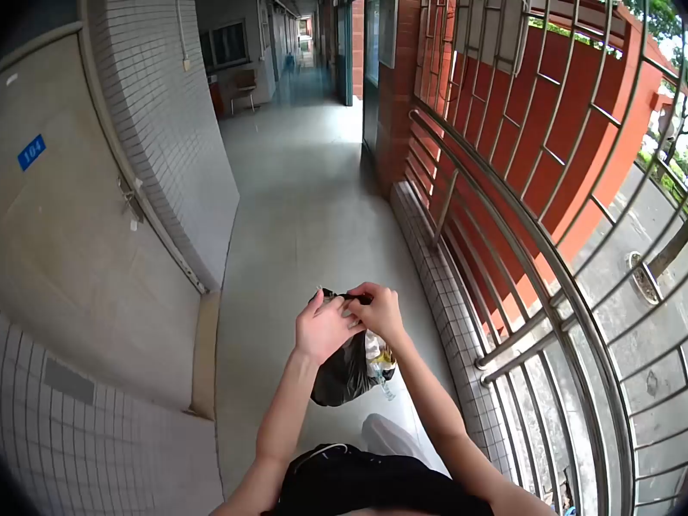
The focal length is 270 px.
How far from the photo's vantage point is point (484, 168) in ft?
3.466

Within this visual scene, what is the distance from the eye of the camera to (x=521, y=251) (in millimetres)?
914

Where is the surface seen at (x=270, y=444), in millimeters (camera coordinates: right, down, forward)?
(-116, 286, 323)

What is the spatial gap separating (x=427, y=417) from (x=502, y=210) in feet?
3.239

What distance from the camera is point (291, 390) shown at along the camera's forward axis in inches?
14.52

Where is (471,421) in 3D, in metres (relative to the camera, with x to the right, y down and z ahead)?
(0.702, 0.918, 1.148)

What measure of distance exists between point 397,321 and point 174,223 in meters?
1.411

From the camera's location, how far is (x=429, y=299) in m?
1.720

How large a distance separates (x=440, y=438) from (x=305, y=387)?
235 millimetres

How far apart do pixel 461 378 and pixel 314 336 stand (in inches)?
50.53

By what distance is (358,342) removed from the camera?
49.4cm

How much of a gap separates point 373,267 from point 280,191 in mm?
1108

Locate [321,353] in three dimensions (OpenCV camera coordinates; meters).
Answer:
(-0.035, 0.148, 0.393)

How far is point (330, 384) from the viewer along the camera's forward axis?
0.577 m

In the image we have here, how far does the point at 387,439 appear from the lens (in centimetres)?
59.7

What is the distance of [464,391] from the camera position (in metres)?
1.251

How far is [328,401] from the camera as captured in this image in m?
0.637
